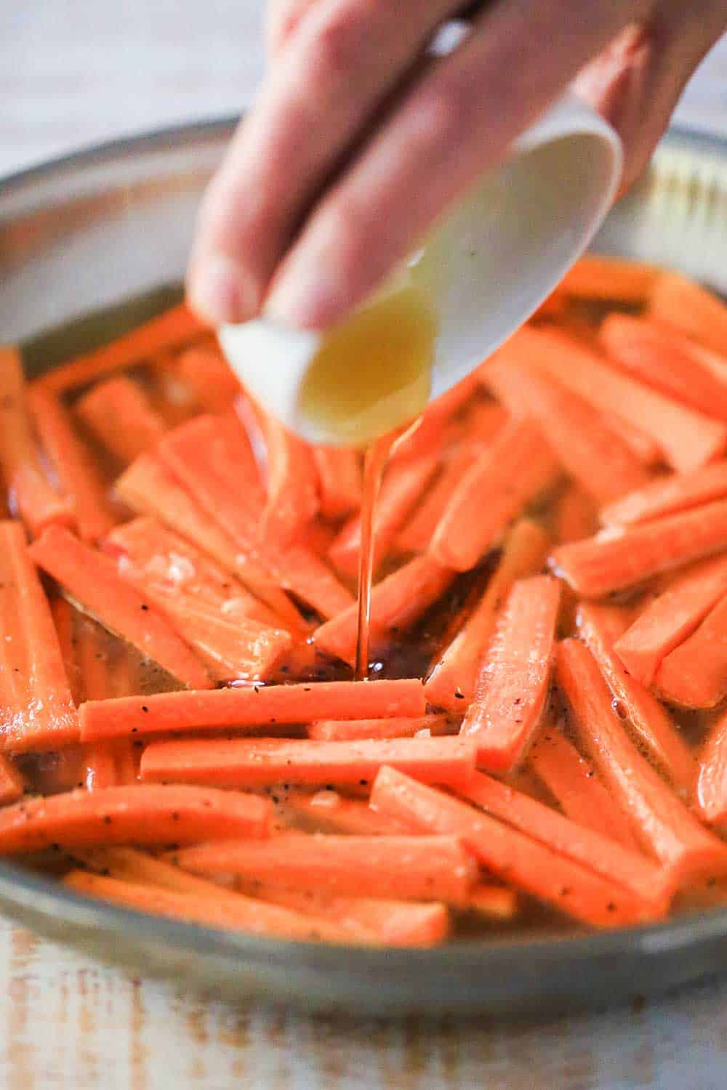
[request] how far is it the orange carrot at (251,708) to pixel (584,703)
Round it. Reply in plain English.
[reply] Looks like 7 centimetres.
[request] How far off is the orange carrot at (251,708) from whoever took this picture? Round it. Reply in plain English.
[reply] It's roughly 38 centimetres from the lens.
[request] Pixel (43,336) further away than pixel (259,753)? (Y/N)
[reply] Y
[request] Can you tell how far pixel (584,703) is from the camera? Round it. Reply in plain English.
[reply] Roughly 39 centimetres.
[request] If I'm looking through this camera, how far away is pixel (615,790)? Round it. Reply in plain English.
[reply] 37 centimetres.
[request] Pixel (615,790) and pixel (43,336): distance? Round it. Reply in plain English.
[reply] Looks like 22 centimetres.
